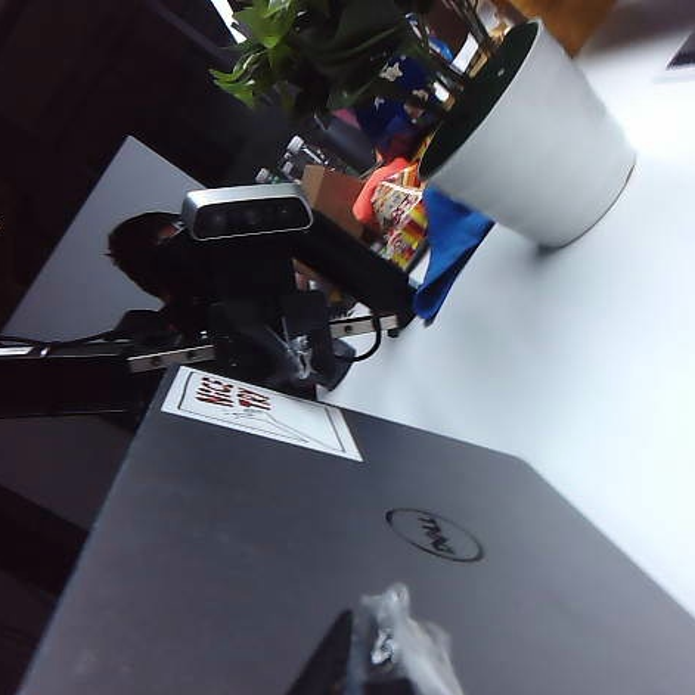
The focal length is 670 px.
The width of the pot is 150 mm.
